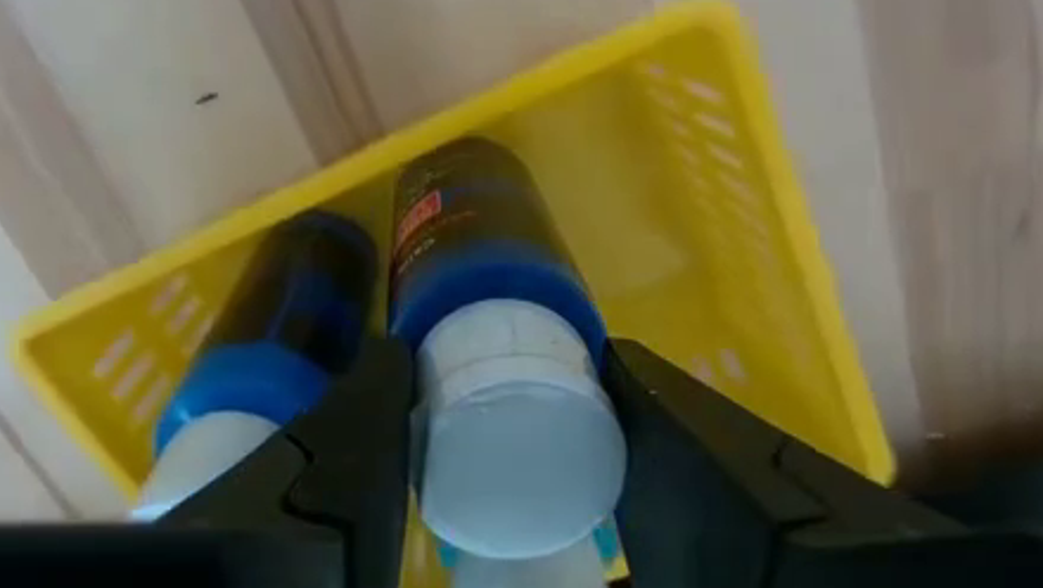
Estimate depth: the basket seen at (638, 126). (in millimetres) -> 187 millimetres.
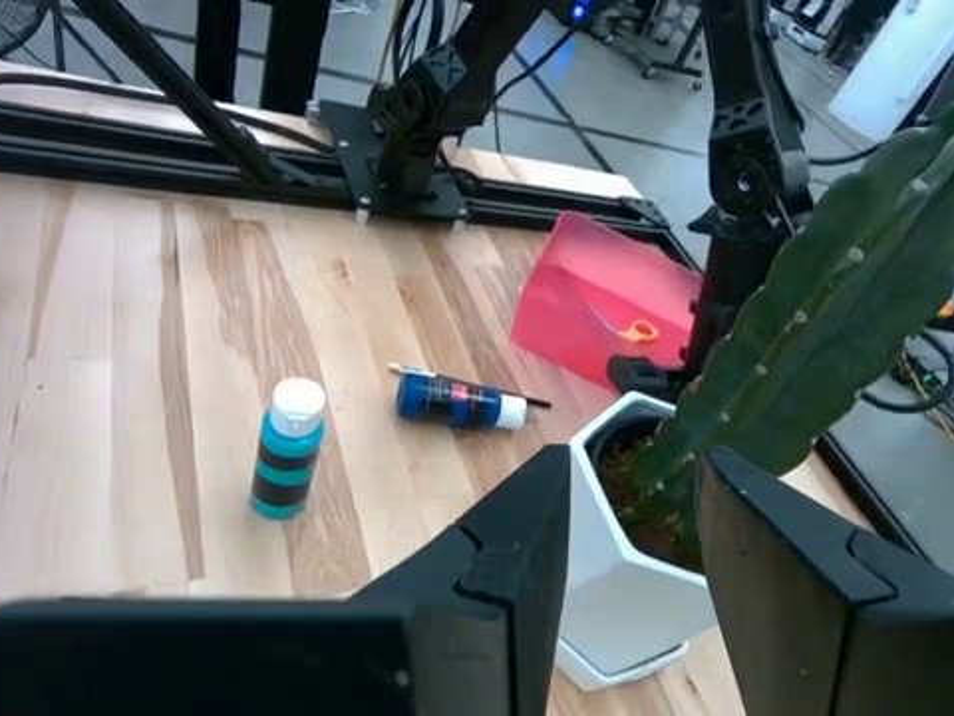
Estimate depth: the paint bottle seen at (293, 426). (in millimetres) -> 358 millimetres.
